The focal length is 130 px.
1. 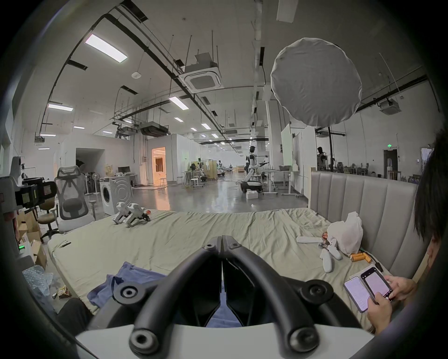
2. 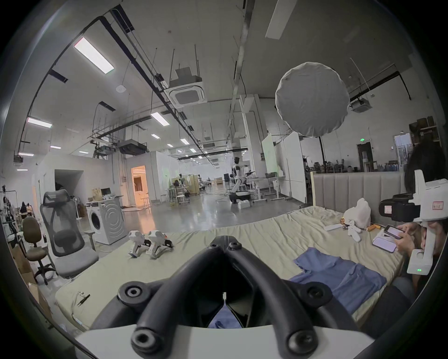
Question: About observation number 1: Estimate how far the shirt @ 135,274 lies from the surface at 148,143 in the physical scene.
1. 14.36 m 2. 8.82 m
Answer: 2

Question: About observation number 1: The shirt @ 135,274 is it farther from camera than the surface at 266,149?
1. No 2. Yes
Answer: 1

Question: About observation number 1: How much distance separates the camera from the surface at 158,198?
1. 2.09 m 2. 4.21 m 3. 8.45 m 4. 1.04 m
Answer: 2

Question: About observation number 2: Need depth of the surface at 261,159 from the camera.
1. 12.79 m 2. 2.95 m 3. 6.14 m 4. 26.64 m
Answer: 3

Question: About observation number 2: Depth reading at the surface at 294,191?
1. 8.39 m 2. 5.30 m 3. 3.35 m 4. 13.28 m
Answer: 3

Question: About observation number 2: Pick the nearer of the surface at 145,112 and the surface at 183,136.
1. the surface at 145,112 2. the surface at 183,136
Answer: 1

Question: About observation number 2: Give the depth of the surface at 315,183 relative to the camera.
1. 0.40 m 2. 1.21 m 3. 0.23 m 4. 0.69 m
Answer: 2

